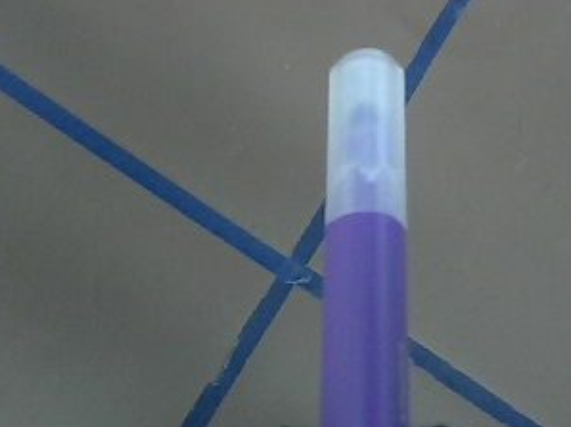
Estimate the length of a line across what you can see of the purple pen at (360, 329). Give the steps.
Real size ~ 1.6 cm
Endpoints: (323, 329), (408, 329)
Size in the image = 408 - 323 = 85 px
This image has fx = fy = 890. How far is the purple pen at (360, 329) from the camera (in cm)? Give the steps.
Depth = focal length * real size / size in the image = 890 * 1.6 / 85 = 16.8 cm
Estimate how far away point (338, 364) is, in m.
0.162
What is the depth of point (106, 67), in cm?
42.5
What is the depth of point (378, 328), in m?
0.164
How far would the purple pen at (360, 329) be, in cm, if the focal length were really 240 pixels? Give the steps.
Depth = focal length * real size / size in the image = 240 * 1.6 / 85 = 4.5 cm
